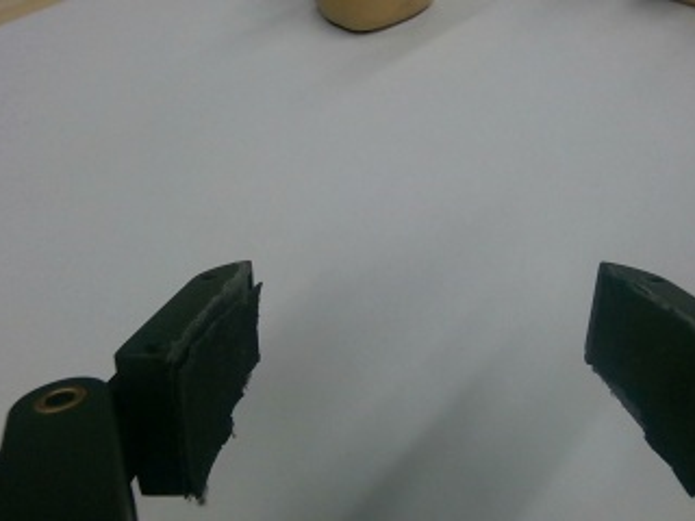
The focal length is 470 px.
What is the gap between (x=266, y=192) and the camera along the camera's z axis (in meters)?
0.23

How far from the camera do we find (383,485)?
0.502ft

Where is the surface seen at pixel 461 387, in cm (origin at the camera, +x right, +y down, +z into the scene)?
(4.2, 4.6, 16.9)

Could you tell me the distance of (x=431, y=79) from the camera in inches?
10.65

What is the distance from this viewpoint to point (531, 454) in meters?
0.15

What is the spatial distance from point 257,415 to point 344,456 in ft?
0.11

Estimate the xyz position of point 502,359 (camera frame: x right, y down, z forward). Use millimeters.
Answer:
(58, 37, 173)

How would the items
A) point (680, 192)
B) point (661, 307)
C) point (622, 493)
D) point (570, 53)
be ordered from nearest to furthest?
point (661, 307) → point (622, 493) → point (680, 192) → point (570, 53)

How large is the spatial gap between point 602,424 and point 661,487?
24mm

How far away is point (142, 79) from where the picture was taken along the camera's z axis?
28.9 cm

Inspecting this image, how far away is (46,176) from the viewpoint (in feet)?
0.81

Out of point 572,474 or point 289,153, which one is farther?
point 289,153

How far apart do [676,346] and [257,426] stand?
0.14 m

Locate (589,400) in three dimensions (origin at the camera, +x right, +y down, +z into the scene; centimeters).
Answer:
(8.6, 5.0, 16.2)

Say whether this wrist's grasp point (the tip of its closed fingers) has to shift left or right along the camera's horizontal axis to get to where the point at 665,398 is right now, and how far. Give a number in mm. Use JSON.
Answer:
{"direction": "right", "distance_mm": 35}

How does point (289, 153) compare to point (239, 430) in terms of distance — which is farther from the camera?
point (289, 153)

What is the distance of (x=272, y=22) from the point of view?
31.4cm

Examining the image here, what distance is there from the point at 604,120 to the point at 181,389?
25.4 centimetres

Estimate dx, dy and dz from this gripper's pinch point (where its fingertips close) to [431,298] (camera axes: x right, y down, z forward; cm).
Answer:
(1.6, 0.8, 7.8)

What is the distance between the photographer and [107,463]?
5.6 centimetres

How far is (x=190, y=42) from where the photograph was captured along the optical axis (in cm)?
30.8

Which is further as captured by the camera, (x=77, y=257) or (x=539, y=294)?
(x=77, y=257)

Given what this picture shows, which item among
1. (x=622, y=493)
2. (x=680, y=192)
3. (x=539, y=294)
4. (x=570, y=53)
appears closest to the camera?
(x=622, y=493)

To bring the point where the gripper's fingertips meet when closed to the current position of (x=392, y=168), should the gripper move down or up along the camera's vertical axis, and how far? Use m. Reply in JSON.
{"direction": "up", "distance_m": 0.053}

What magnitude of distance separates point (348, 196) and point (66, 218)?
0.437ft

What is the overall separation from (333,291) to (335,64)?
0.520 feet

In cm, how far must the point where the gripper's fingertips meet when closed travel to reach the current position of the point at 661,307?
5.1
